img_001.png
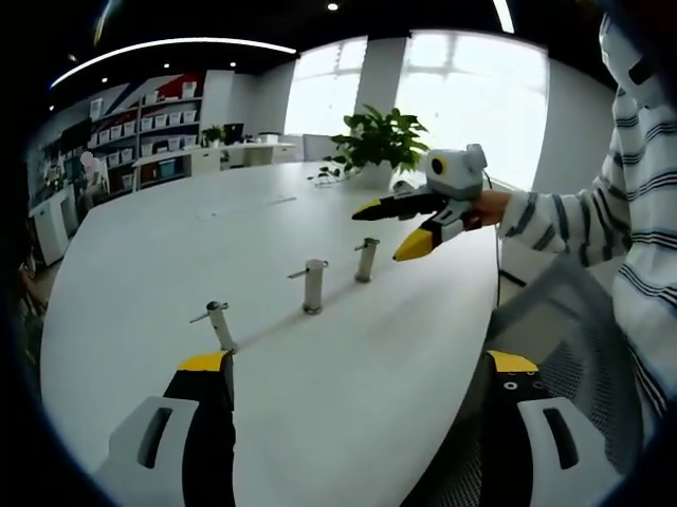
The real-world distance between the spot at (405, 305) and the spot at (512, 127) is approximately ninety-seven inches.
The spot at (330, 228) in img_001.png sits nineteen inches from the camera.
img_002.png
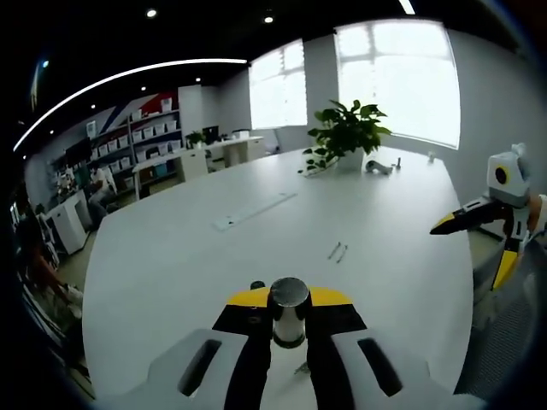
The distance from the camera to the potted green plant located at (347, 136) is thirty-one inches.
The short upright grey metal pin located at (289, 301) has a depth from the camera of three inches.
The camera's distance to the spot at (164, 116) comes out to one hundred forty-three inches.
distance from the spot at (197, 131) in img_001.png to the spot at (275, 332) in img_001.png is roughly two hundred twelve inches
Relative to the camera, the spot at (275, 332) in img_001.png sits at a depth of nine inches.
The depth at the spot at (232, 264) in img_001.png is twelve inches.
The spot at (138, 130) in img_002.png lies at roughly one hundred twenty-seven inches from the camera.
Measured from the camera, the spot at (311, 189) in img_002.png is twenty-six inches away.
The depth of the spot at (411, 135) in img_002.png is seventy inches.
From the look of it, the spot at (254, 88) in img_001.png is one hundred fifty-four inches from the camera.
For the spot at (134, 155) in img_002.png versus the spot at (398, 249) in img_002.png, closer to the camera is the spot at (398, 249) in img_002.png.
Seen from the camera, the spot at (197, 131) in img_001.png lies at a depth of one hundred thirty-four inches.
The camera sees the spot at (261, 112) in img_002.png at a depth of one hundred forty-five inches.
